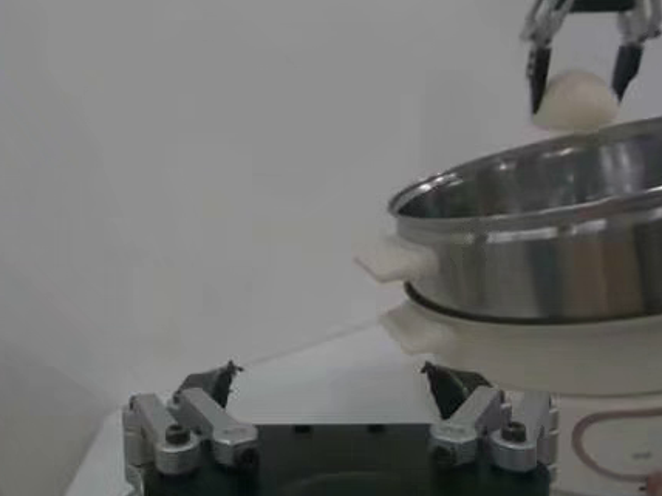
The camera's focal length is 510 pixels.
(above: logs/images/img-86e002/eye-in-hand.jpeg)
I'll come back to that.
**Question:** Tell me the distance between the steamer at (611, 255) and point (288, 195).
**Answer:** Estimated: 47.5 centimetres.

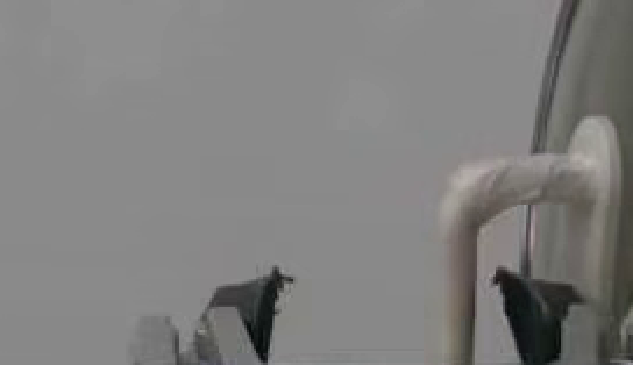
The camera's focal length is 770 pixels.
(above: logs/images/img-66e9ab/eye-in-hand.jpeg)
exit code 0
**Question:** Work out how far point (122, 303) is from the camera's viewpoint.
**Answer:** About 52.7 centimetres from the camera.

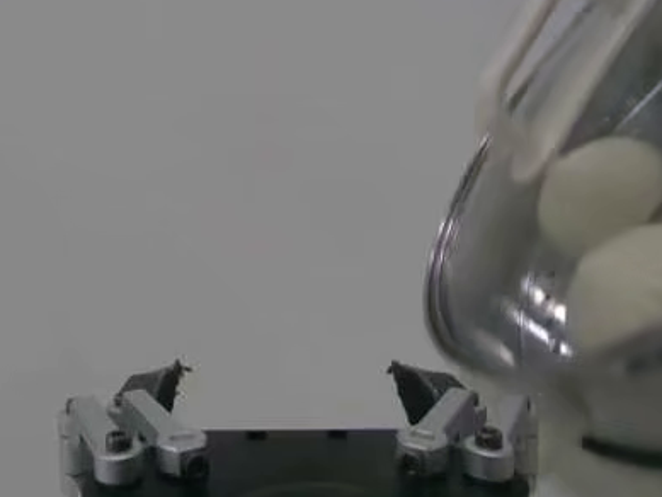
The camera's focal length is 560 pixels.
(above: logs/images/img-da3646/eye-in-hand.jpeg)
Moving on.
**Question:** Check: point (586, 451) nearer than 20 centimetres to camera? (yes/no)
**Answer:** no

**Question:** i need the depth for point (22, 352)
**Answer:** 44.2 centimetres from the camera.

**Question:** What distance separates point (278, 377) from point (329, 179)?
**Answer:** Around 16.8 centimetres, point to point.

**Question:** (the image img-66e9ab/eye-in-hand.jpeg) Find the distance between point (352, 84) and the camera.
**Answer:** Roughly 51.9 centimetres from the viewpoint.

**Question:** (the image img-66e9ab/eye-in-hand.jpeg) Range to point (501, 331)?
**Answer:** 53.2 centimetres.

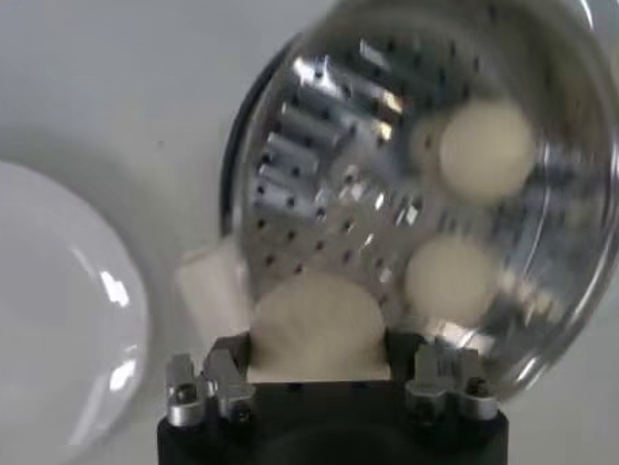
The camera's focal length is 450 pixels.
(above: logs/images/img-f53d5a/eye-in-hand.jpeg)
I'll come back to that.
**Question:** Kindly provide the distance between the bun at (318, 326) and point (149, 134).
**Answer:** Around 29.6 centimetres, point to point.

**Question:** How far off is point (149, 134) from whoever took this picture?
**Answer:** Looks like 43.9 centimetres.

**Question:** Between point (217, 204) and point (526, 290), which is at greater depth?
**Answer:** Point (217, 204) is more distant.

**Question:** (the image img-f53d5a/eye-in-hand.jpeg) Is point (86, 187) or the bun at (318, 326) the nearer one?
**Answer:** Should be the bun at (318, 326).

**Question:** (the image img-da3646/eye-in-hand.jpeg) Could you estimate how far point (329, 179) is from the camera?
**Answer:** Maybe 46.9 centimetres.

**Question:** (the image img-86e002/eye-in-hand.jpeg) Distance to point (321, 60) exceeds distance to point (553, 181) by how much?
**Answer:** The gap is 15.6 centimetres.

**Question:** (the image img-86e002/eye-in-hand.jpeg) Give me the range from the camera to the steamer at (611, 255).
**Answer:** Maybe 27.7 centimetres.

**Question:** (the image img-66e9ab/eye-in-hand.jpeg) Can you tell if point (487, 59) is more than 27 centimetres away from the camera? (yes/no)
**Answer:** yes

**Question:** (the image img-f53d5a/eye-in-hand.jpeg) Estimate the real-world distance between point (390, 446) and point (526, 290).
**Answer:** Straight line: 28.9 centimetres.

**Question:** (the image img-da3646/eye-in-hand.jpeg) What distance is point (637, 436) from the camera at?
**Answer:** Its depth is about 21.5 centimetres.

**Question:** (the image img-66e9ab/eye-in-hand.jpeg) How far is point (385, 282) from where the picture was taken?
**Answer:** Roughly 52.6 centimetres from the viewpoint.

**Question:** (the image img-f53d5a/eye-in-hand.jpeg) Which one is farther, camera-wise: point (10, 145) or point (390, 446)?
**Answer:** It's point (10, 145).

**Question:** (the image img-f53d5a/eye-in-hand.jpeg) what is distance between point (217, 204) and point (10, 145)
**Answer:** It's about 19.4 centimetres.

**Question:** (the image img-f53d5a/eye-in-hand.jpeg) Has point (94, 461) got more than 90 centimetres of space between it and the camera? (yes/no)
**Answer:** no

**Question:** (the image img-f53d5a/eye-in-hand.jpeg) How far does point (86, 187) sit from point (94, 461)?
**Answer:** I'd say 29.2 centimetres.

